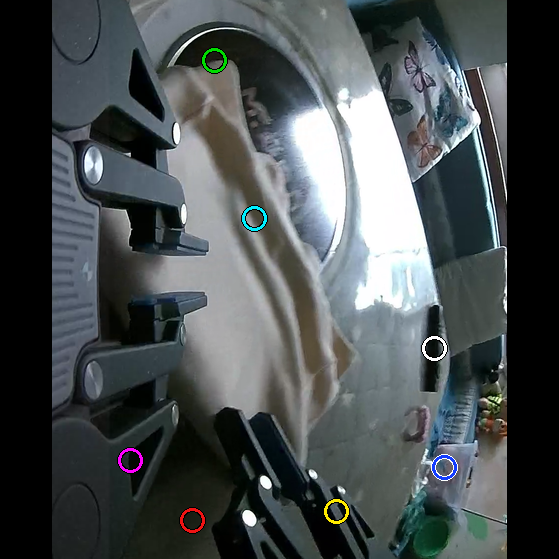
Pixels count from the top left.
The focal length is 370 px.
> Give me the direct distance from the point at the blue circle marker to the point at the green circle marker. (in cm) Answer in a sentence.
It comes to 203.4 cm.
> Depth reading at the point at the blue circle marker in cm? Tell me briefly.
Close to 163.3 cm.
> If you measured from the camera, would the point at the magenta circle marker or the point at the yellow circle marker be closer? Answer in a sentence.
The point at the magenta circle marker is closest.
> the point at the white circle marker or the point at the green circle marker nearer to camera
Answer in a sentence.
It's the point at the green circle marker.
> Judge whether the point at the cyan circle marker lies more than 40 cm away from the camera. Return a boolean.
false
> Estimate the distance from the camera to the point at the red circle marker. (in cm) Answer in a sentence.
It's 20.2 cm away.
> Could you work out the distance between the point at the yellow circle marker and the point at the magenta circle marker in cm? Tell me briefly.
Approximately 14.9 cm.
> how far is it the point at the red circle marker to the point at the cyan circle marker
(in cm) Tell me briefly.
Close to 21.0 cm.
